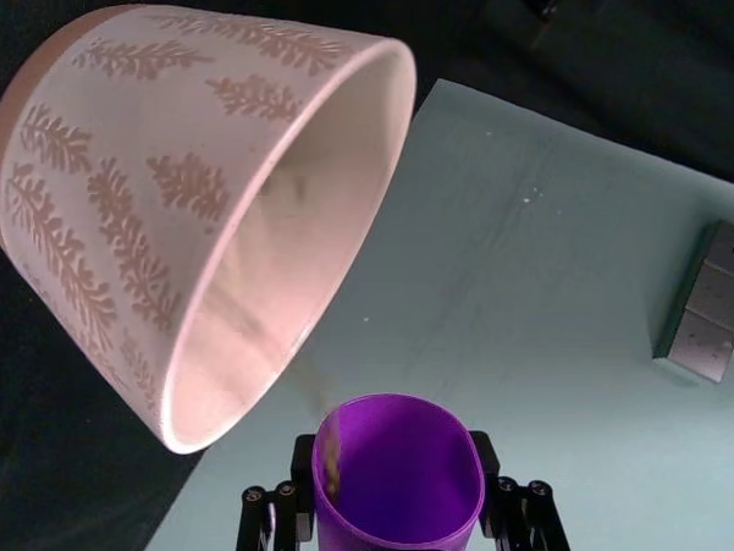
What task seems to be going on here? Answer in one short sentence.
Something seems to be being poured from the purple cup into the leaf-patterned container.
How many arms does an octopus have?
Eight arms
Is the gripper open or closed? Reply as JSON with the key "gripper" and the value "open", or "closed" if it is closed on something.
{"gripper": "closed"}
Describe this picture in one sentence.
A gripper holds a purple cup near a larger pale pink container with a leaf pattern, above a grey-green surface.
So how far away from us is point x=60, y=511 in this picture (centimeters)?
25.6 centimeters
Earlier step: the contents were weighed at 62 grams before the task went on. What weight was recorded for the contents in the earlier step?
62 grams
How far back from the lens is the leaf-patterned bowl @ x=153, y=213 (centimeters)?
9.3 centimeters
